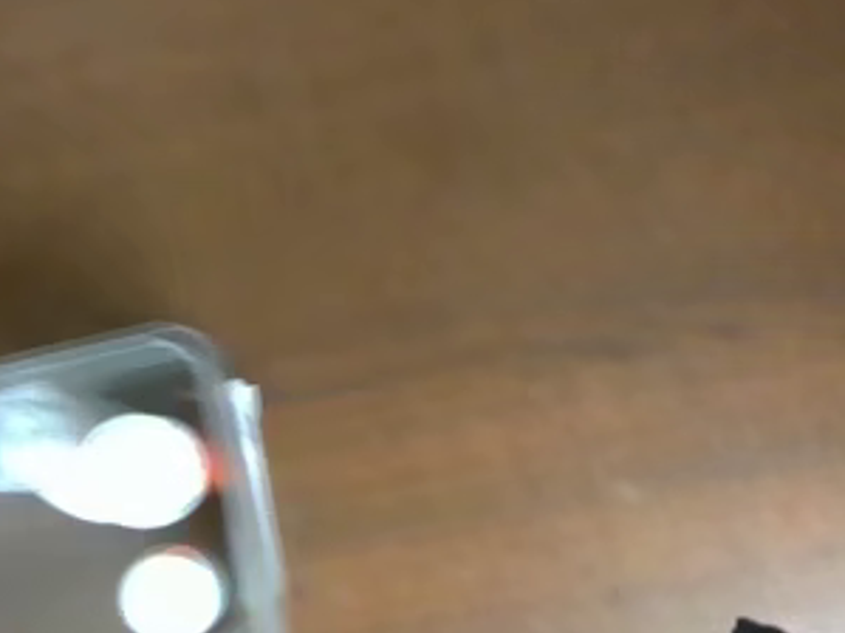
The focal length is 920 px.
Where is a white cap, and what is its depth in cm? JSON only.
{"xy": [168, 594], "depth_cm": 30.4}
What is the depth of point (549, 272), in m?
0.418
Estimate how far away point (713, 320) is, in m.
0.411
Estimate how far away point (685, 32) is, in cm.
42.3
